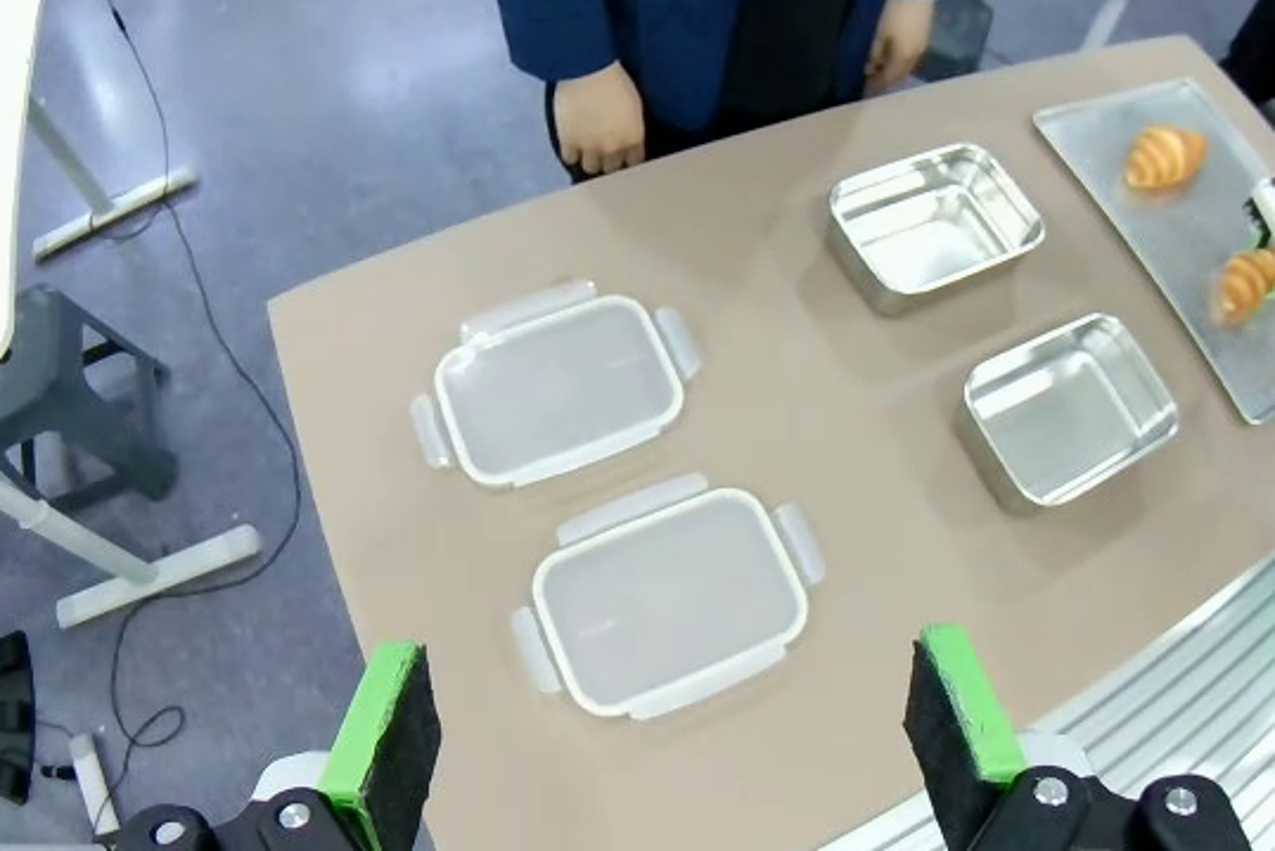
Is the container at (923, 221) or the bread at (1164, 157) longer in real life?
the container

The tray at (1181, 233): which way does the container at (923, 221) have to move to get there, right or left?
right

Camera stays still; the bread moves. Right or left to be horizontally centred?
left

